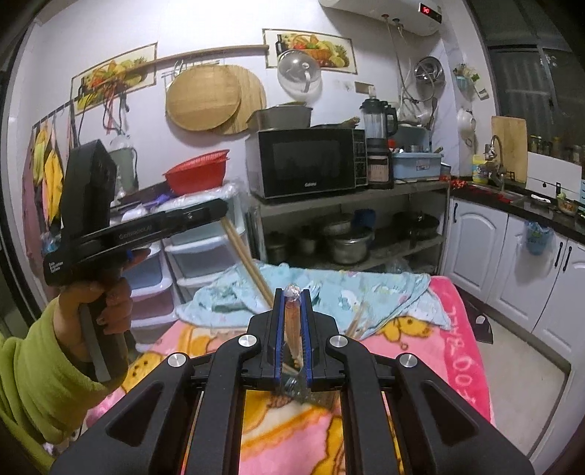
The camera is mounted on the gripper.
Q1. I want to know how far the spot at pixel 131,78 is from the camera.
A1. 742 millimetres

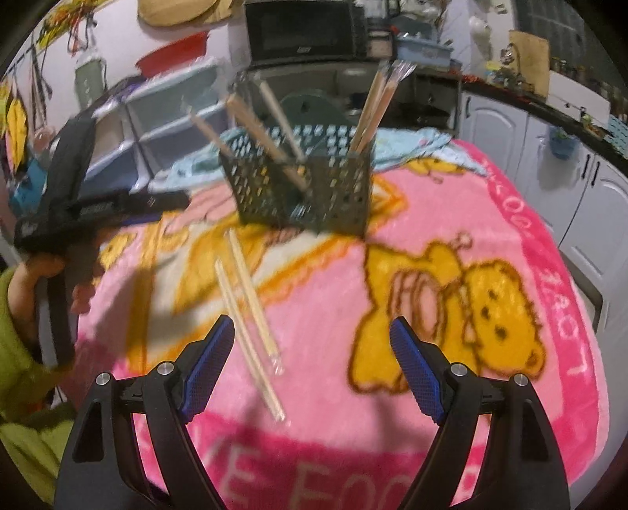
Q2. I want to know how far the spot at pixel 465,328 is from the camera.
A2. 182 millimetres

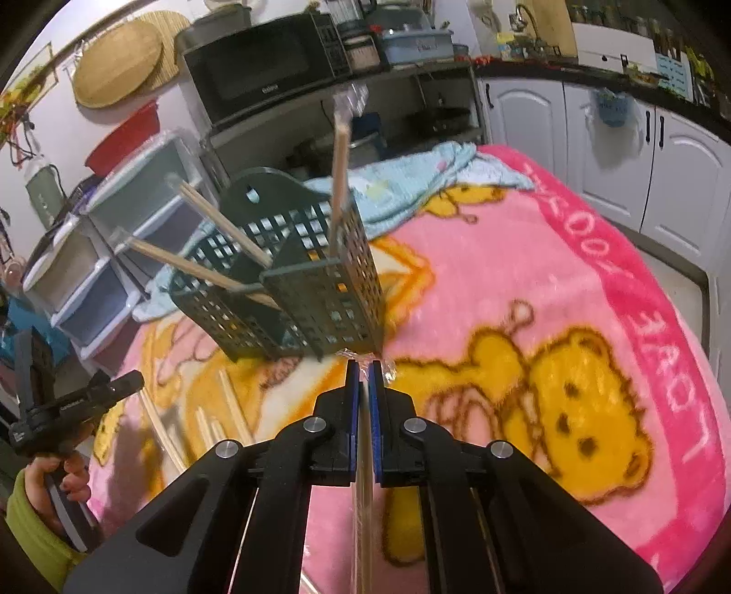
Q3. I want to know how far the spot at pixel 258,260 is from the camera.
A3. 245 millimetres

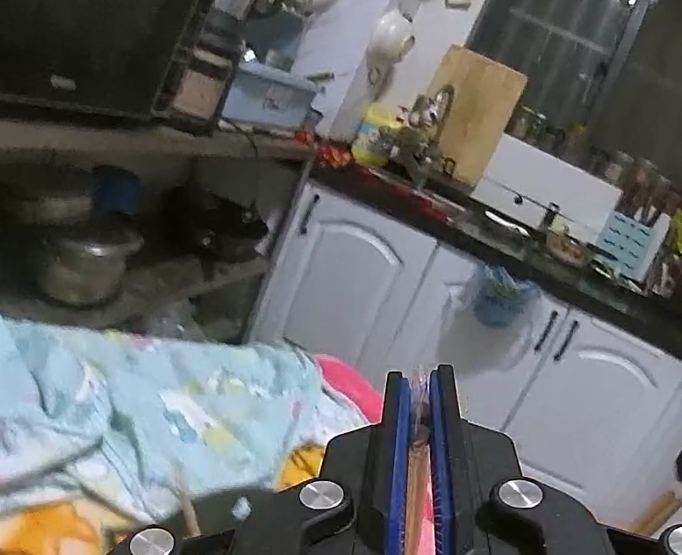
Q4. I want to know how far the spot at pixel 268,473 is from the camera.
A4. 540 millimetres

